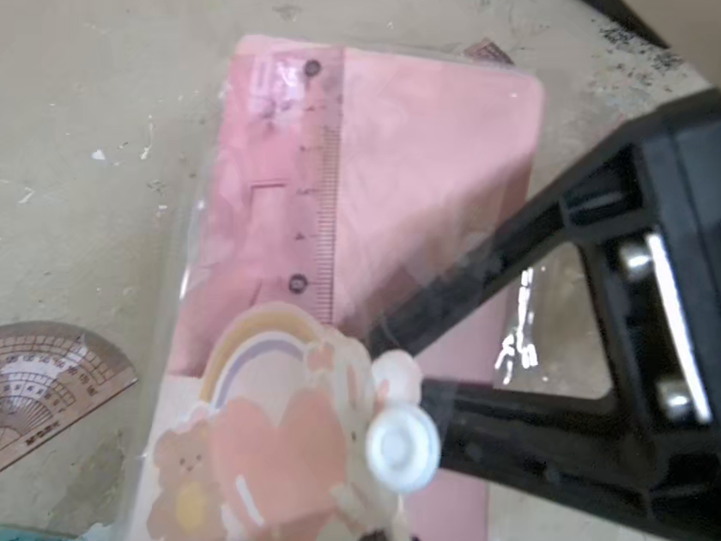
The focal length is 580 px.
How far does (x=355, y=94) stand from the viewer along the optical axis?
136 mm

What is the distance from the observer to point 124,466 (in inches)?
8.29

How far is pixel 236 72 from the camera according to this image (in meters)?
0.141

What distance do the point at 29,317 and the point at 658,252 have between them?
23.9 centimetres

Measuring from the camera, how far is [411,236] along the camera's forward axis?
0.125 meters

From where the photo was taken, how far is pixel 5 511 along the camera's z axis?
202 millimetres

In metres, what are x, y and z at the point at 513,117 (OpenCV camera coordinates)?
(0.037, -0.034, 0.133)

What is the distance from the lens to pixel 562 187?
0.290 feet

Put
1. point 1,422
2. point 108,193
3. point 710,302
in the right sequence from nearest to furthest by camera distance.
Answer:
point 710,302 → point 1,422 → point 108,193

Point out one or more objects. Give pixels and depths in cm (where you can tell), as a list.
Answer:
- ruler (322,185): 13.0 cm
- white snap (402,454)

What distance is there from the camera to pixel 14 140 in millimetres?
296

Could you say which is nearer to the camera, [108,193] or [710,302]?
[710,302]

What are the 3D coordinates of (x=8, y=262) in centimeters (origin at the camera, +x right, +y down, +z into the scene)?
(-14.9, -0.4, 25.6)

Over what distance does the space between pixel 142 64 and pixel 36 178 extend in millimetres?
90

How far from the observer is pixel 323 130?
0.134 meters

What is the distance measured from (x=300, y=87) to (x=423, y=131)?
1.22 inches

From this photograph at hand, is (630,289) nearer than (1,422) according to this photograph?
Yes

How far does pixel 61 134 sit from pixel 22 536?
0.183 meters
